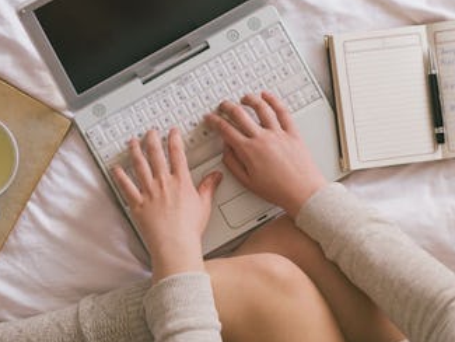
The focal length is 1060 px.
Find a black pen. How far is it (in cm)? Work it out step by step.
Pixel: (436, 100)
Opposite edges: (430, 49), (441, 143)
Apparent size = √((441 - 430)² + (143 - 49)²) = 95 px
True size ≈ 11.8 cm
Distance from the camera = focal length · true size / apparent size = 1060 · 11.8 / 95 = 131.7 cm
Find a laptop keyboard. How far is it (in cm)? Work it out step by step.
Pixel: (207, 94)
Opposite edges: (95, 147), (297, 58)
Apparent size = √((297 - 95)² + (147 - 58)²) = 221 px
True size ≈ 27.2 cm
Distance from the camera = focal length · true size / apparent size = 1060 · 27.2 / 221 = 130.5 cm
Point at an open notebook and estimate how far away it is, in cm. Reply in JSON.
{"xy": [408, 97], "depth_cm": 132.8}
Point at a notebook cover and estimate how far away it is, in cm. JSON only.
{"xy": [14, 199], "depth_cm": 129.1}
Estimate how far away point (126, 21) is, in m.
1.257
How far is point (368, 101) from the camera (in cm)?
132.2
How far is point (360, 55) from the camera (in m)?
1.328
